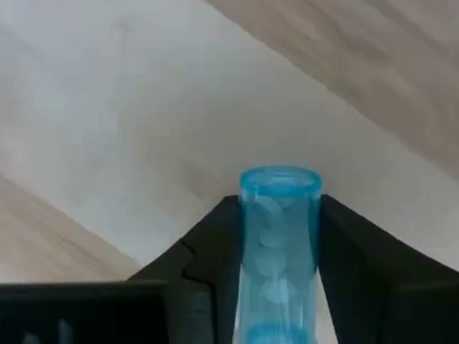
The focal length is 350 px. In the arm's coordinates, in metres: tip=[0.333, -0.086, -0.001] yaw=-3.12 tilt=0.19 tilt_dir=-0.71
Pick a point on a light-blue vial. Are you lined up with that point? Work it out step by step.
Light-blue vial: pixel (280, 187)
Where the gripper would land: (275, 212)
Offset right in the picture ≈ 0.002 m
Offset up in the picture ≈ 0.012 m
Picture right, in the arm's axes = (cos(yaw), sin(yaw)) = (cos(-3.12), sin(-3.12)) = (-1.000, -0.022)
Picture up, in the arm's axes = (-sin(yaw), cos(yaw)) = (0.022, -1.000)
Move = offset right * picture right + offset up * picture up = 0.002 * (-1.000, -0.022) + 0.012 * (0.022, -1.000) = (-0.002, -0.012) m
Goal = tip + move = (0.333, -0.086) + (-0.002, -0.012) = (0.331, -0.098) m
Distance to move = sqrt((-0.002)^2 + (-0.012)^2) = 0.012 m
Lined up (within 0.02 m)? 0.012 < 0.02, so yes
